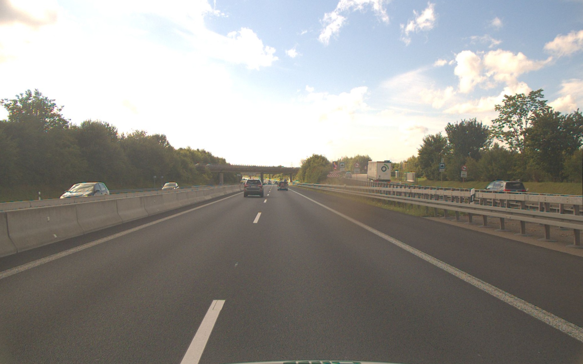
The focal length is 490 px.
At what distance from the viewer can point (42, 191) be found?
2072 inches

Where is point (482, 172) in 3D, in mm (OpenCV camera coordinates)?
(23861, -852, 62858)

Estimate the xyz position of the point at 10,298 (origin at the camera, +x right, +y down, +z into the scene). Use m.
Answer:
(-3.70, 1.48, 6.35)

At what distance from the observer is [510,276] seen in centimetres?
816

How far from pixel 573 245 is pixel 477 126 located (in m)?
62.0

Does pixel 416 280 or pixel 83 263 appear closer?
pixel 416 280

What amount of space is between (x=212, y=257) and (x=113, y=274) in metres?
2.19

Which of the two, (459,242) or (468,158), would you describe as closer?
(459,242)

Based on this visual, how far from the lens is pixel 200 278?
25.6 ft

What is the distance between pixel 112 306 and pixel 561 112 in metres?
49.7

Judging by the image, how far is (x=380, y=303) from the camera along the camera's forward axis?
6251mm

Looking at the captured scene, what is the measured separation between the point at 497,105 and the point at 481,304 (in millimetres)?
57092

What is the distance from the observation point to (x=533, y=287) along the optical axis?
729 centimetres

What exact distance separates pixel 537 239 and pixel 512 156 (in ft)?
151

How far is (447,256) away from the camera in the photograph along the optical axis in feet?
33.7

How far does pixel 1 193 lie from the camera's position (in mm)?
44928

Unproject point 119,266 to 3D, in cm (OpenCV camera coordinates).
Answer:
(-316, 149, 875)

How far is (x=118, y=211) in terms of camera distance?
1696cm

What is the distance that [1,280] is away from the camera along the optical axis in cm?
751

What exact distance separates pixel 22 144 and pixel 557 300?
5498 cm

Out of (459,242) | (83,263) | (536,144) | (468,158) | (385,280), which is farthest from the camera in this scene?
(468,158)

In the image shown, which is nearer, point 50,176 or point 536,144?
point 536,144

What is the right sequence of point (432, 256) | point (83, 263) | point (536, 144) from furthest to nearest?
point (536, 144)
point (432, 256)
point (83, 263)
